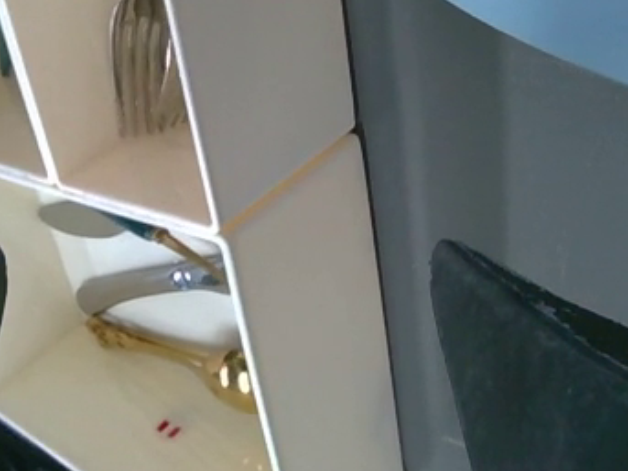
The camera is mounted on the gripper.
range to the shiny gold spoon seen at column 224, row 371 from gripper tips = 19.2 centimetres.
